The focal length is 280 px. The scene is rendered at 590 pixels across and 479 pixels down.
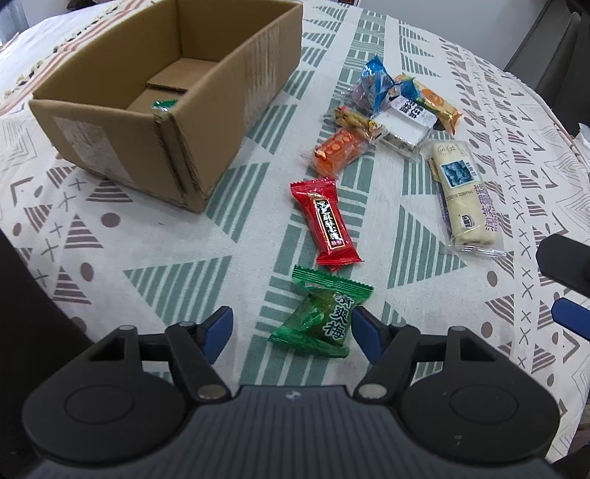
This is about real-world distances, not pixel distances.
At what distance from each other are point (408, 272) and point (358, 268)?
4.0 centimetres

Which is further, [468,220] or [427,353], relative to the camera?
[468,220]

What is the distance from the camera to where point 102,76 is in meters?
0.16

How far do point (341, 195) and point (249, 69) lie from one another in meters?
0.12

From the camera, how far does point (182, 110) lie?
105mm

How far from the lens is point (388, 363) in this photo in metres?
0.07

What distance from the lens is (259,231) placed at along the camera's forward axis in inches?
7.41

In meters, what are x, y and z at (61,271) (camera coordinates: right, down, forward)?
(-0.183, 0.021, 0.160)

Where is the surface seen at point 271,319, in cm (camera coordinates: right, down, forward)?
(-1.3, 4.7, 16.9)

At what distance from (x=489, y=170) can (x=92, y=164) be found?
0.39 m

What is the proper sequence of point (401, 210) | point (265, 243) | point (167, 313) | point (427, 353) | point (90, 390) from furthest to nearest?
point (401, 210) > point (265, 243) > point (167, 313) > point (427, 353) > point (90, 390)

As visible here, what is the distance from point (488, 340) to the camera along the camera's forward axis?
173mm

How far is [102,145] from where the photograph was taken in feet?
0.42

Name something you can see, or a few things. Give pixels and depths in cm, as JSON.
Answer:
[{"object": "red candy", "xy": [325, 223], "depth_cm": 18.3}, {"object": "long pale cake", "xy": [461, 195], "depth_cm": 19.7}, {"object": "green wrapped candy", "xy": [321, 313], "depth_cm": 15.3}, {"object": "open cardboard box", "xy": [166, 92], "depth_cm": 22.9}, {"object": "orange snack", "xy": [337, 149], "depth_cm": 20.2}]

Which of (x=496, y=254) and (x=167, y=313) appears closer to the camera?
(x=167, y=313)

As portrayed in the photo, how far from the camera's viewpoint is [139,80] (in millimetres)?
214

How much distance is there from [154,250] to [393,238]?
0.17m

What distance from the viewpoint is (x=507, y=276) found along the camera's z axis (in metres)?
0.20
